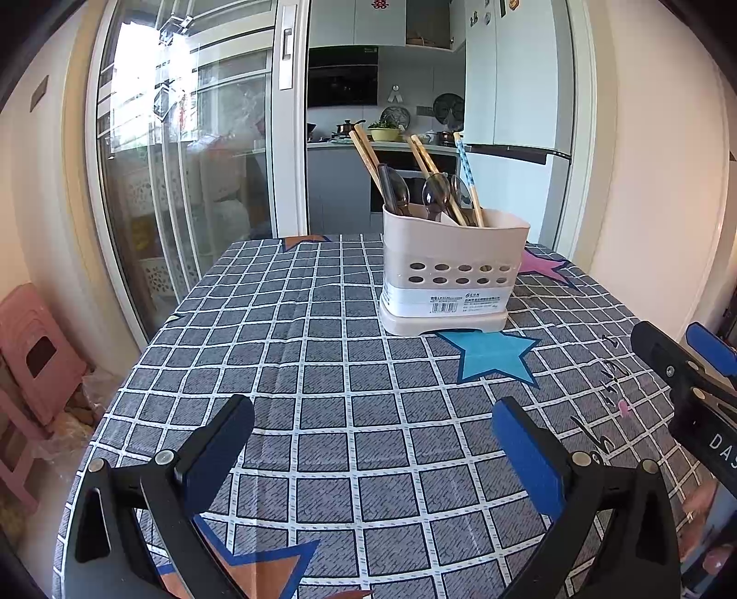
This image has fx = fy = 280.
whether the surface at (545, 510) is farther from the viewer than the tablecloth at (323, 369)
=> no
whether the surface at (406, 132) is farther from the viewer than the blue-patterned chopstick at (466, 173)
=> yes
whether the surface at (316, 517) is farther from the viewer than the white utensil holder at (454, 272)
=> no
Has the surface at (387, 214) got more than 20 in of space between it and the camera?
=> no
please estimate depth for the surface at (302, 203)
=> About 0.551 m.
